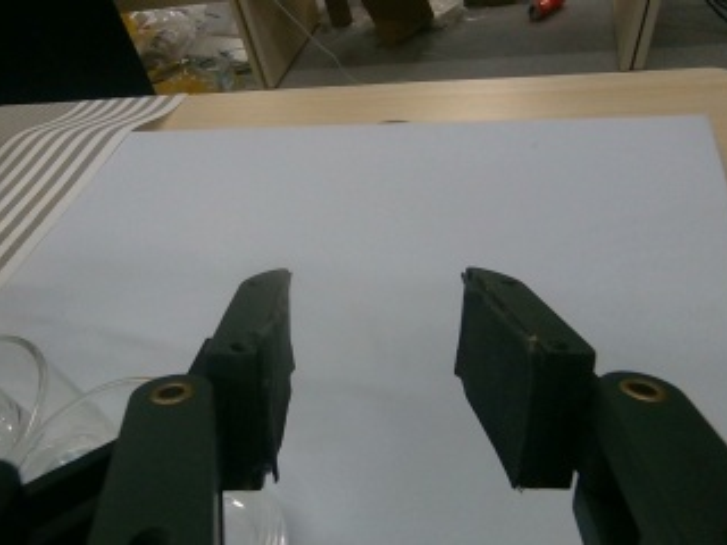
Does the camera see the spot at (x=700, y=280) from a shorter distance than the white mat at (x=419, y=205)? Yes.
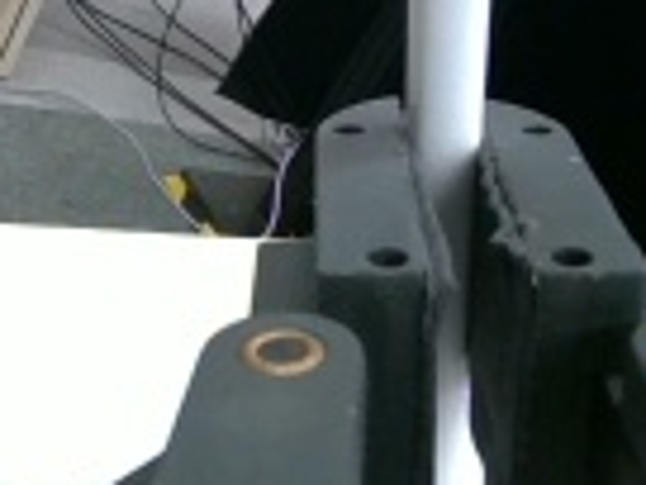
Does the camera see the spot at (x=116, y=254) from a shorter distance than the spot at (x=330, y=387)? No.
